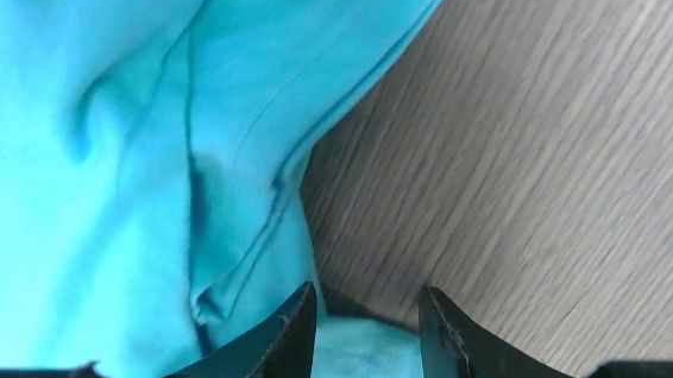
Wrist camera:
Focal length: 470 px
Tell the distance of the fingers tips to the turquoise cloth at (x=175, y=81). The separation between the fingertips and the turquoise cloth at (x=175, y=81) measures 3.3 in.
